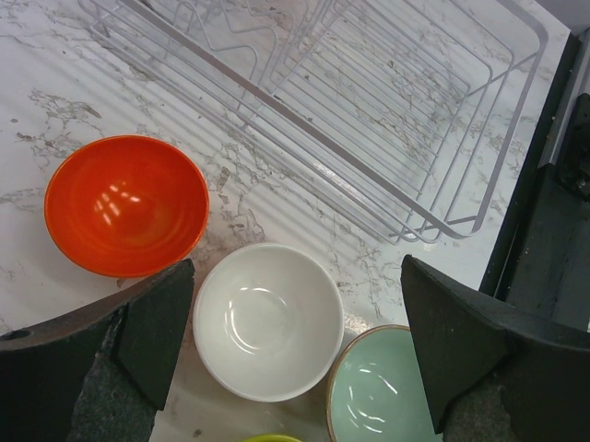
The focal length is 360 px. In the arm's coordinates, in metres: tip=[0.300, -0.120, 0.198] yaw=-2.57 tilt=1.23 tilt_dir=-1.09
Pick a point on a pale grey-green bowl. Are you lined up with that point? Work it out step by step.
Pale grey-green bowl: at (375, 390)
Spot straight below the gripper: (247, 311)
Error right in the image: about 0.111 m
Error up in the image: about -0.066 m
Image right, in the arm's axes = (cos(yaw), sin(yaw)) = (cos(-2.57), sin(-2.57)) = (-0.841, -0.541)
Image up, in the arm's axes = (-sin(yaw), cos(yaw)) = (0.541, -0.841)
Move = error right * image right + error up * image up = 0.111 * (-0.841, -0.541) + (-0.066) * (0.541, -0.841) = (-0.129, -0.005) m
New position = tip + move = (0.300, -0.120) + (-0.129, -0.005) = (0.171, -0.125) m
Length of the move = sqrt((-0.129)^2 + (-0.005)^2) = 0.129 m
Lined up (within 0.02 m)? 0.129 >= 0.02, so no
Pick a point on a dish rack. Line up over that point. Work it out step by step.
Dish rack: at (388, 101)
Spot straight below the gripper: (247, 311)
Error right in the image: about 0.166 m
Error up in the image: about 0.260 m
Image right, in the arm's axes = (cos(yaw), sin(yaw)) = (cos(-2.57), sin(-2.57)) = (-0.841, -0.541)
Image up, in the arm's axes = (-sin(yaw), cos(yaw)) = (0.541, -0.841)
Move = error right * image right + error up * image up = 0.166 * (-0.841, -0.541) + 0.260 * (0.541, -0.841) = (0.001, -0.308) m
New position = tip + move = (0.300, -0.120) + (0.001, -0.308) = (0.301, -0.428) m
Length of the move = sqrt(0.001^2 + (-0.308)^2) = 0.308 m
Already lined up (within 0.02 m)? 0.308 >= 0.02, so no
